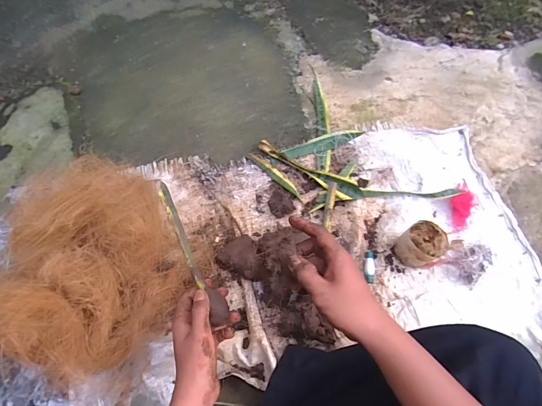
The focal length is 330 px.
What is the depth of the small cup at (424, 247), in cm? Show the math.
Edges: (401, 263), (441, 228)
True span: about 9.8 cm
Span in the image = sqrt((441 - 401)^2 + (263 - 228)^2) = 53 px
Depth = focal length * true span / span in the image = 330 * 9.8 / 53 = 61.0 cm
